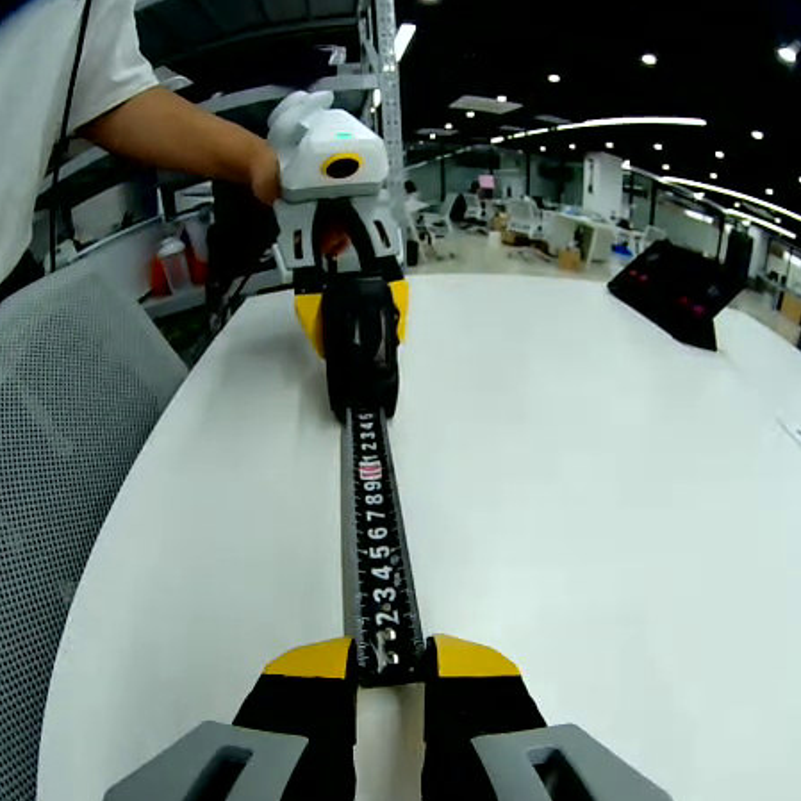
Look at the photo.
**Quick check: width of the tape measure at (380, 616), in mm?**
26mm.

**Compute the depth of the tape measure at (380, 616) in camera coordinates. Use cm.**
12cm.

